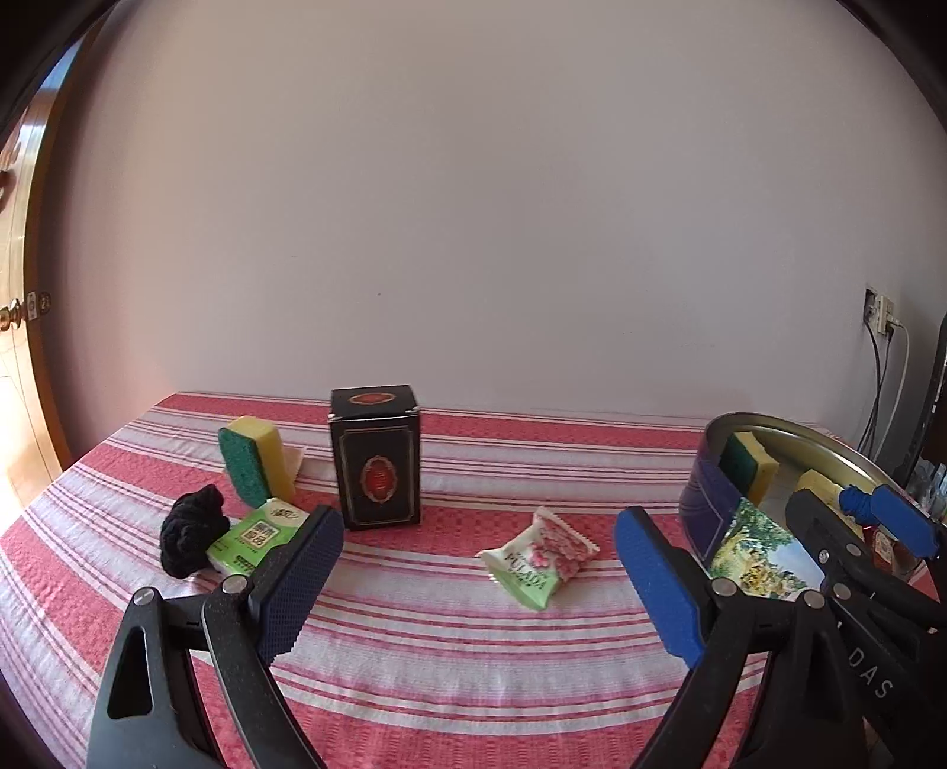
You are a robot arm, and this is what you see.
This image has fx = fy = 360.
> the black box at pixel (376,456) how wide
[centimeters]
5.3 centimeters
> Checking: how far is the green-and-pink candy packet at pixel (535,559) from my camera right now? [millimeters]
199 millimeters
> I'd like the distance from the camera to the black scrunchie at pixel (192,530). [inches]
6.1 inches
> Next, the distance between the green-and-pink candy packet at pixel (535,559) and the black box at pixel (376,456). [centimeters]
11.3 centimeters
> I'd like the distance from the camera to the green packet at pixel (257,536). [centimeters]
17.9 centimeters
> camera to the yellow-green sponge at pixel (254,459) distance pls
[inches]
8.1 inches
